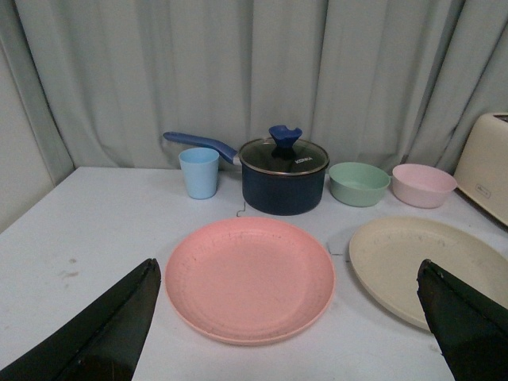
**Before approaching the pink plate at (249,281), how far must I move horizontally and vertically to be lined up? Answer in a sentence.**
The gripper is lined up with the pink plate at (249,281) once it moves 0.6 inches to the left and 9.9 inches down.

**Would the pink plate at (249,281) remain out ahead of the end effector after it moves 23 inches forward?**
No

